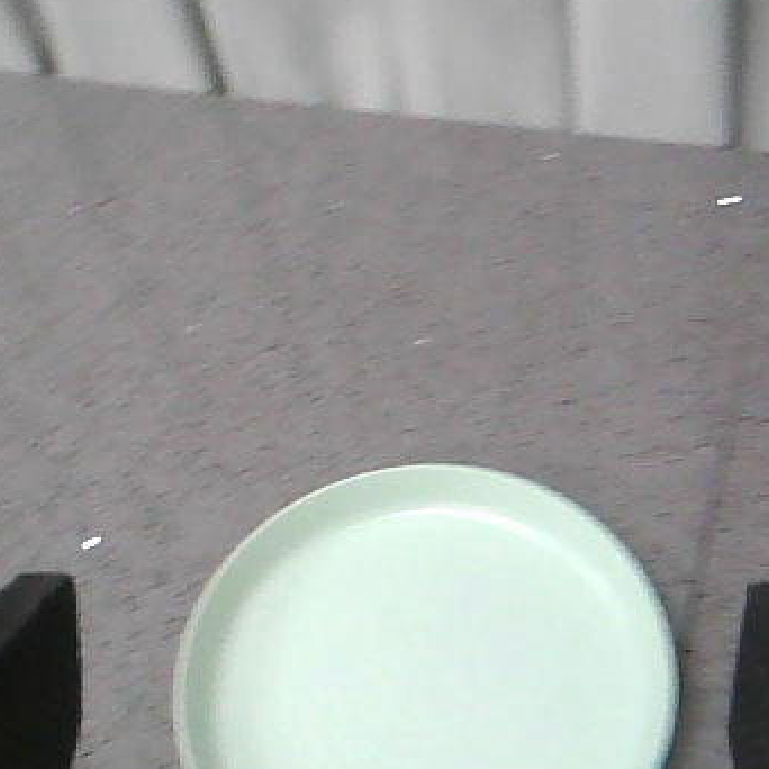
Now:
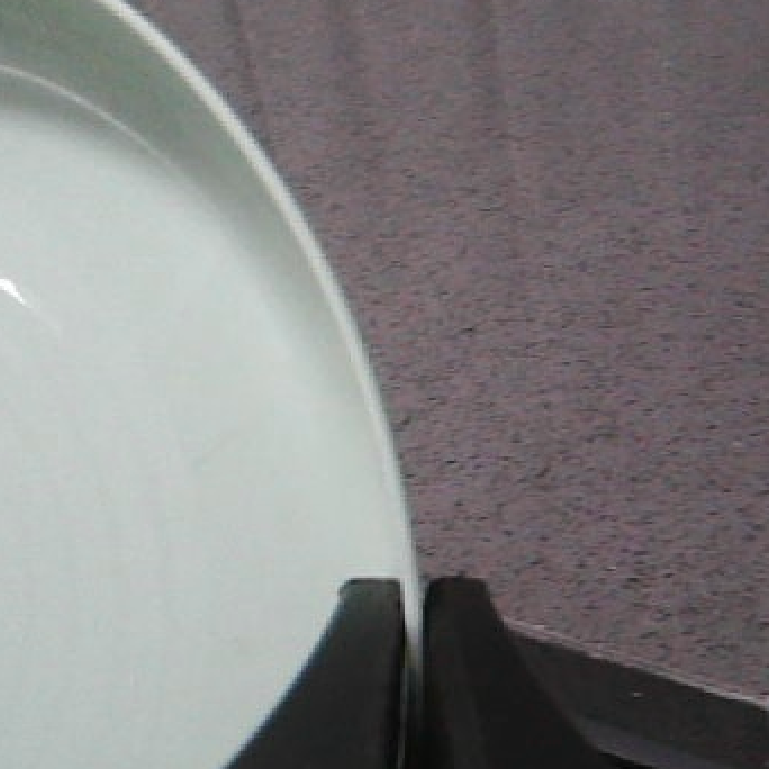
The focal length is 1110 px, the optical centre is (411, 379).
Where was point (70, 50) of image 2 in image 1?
out of view
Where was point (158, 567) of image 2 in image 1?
out of view
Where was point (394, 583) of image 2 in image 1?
on the gripper
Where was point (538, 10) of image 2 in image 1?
[278, 222]
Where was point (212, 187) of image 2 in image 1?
out of view
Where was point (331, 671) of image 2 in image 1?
on the gripper
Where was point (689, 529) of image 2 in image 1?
out of view
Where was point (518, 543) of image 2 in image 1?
out of view
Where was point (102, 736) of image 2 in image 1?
out of view
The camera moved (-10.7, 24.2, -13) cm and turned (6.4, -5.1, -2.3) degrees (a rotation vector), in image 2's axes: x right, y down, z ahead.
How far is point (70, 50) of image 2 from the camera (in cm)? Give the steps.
Match in image 1: out of view, so can't triangulate
Depth ≈ 15.4 cm
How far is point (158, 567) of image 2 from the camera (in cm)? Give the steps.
Match in image 1: out of view, so can't triangulate
Depth ≈ 15.4 cm
